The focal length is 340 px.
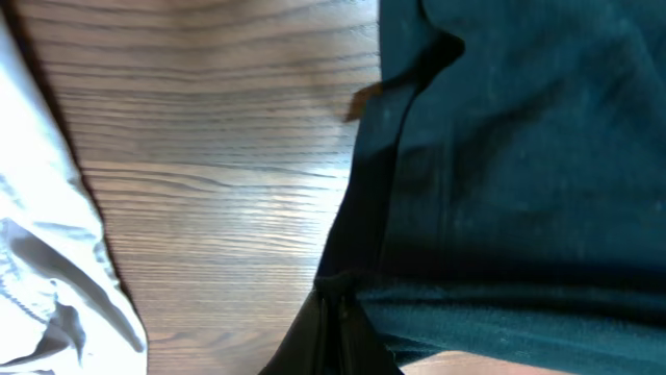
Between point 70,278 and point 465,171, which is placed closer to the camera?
point 465,171

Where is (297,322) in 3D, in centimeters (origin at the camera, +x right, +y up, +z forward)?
(-0.8, -2.9, 7.3)

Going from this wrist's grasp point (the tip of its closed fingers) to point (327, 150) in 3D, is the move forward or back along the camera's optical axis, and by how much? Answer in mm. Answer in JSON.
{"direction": "forward", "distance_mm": 92}

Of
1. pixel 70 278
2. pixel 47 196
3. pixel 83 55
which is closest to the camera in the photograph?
pixel 83 55

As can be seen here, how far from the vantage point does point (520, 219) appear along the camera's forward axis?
17.7cm

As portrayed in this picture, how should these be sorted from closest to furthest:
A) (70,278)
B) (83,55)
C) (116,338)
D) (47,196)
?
1. (83,55)
2. (47,196)
3. (70,278)
4. (116,338)

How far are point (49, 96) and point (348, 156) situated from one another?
0.148 metres

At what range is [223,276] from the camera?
0.787ft

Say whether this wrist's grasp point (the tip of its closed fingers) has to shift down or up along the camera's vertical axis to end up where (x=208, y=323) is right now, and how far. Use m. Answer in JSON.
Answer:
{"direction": "down", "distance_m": 0.075}

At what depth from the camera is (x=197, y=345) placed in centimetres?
28.7

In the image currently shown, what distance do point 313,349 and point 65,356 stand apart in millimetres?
248

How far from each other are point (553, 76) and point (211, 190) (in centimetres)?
18.8

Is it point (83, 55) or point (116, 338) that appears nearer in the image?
point (83, 55)

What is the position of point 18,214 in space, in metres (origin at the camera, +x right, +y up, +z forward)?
(-0.164, -0.013, 0.173)

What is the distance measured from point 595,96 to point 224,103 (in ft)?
0.596

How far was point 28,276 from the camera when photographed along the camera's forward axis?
0.181 meters

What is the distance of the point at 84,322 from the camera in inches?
8.76

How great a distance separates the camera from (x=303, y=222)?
21.6 cm

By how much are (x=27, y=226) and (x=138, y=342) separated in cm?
13.2

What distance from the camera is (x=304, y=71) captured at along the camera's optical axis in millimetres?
161

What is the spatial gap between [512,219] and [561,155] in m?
0.040

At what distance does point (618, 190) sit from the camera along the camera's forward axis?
178 millimetres

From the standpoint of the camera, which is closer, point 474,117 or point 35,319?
point 474,117

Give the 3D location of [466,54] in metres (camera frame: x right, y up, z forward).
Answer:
(0.061, 0.061, 0.155)

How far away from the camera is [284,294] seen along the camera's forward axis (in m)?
0.257

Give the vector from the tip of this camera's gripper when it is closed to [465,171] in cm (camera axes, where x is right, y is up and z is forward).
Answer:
(6.8, 4.2, 7.6)

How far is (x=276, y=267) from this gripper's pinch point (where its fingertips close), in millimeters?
151
